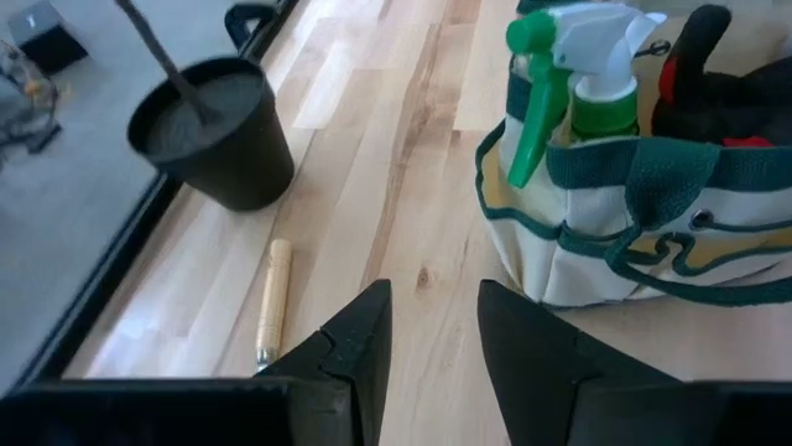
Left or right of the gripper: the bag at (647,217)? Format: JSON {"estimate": "right"}
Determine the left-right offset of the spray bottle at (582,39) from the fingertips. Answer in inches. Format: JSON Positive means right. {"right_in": 2.4}
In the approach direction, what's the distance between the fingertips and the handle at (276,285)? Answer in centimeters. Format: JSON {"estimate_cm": 18.3}
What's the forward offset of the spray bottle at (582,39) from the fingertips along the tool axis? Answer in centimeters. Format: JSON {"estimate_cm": 7.6}
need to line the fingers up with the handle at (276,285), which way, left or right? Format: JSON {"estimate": "left"}
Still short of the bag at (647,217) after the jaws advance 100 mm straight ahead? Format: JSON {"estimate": false}
